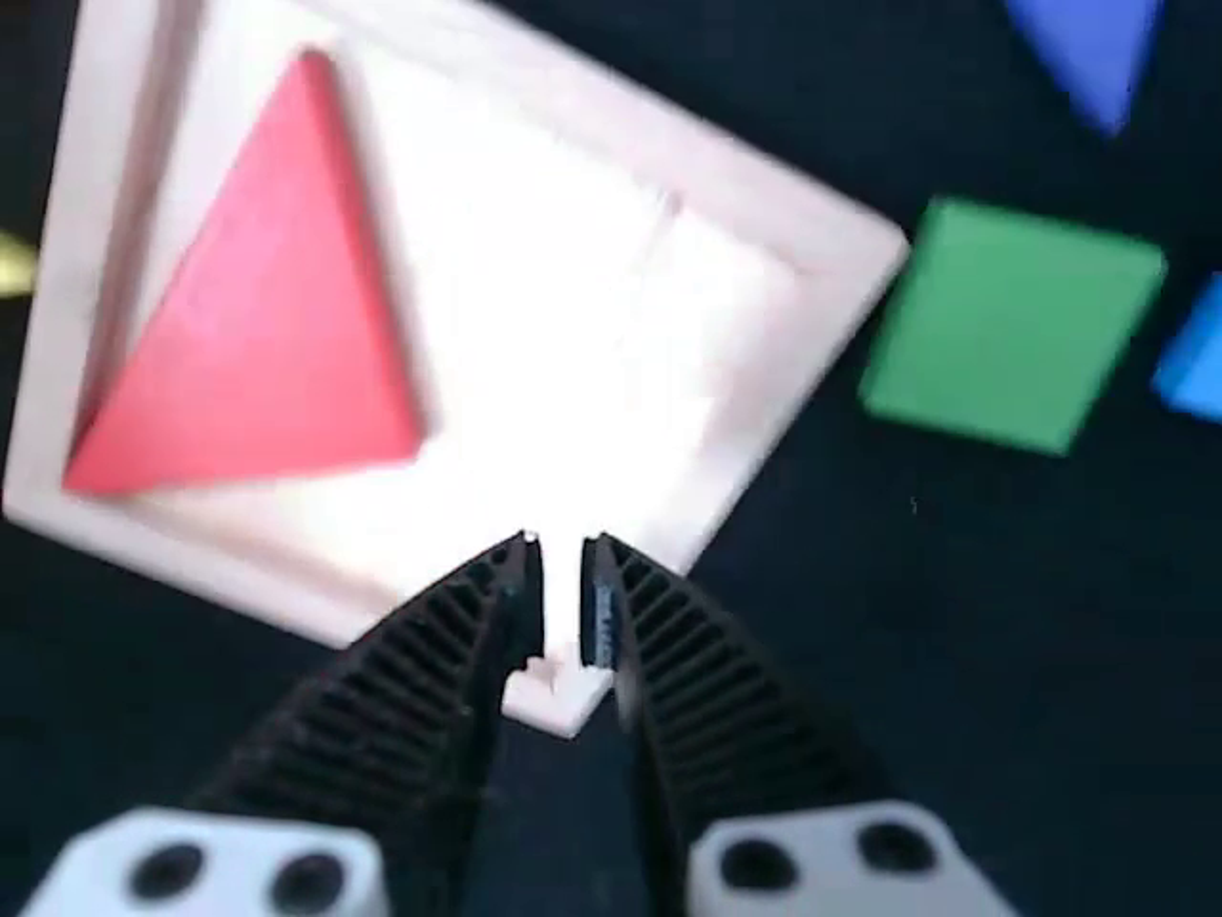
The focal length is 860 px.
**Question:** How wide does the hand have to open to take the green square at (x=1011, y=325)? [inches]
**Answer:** roughly 1.5 in

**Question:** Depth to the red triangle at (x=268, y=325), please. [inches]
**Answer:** roughly 5.9 in

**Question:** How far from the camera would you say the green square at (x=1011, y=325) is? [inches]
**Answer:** roughly 5.5 in

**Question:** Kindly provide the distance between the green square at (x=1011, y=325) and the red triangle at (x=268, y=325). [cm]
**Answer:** roughly 12.4 cm

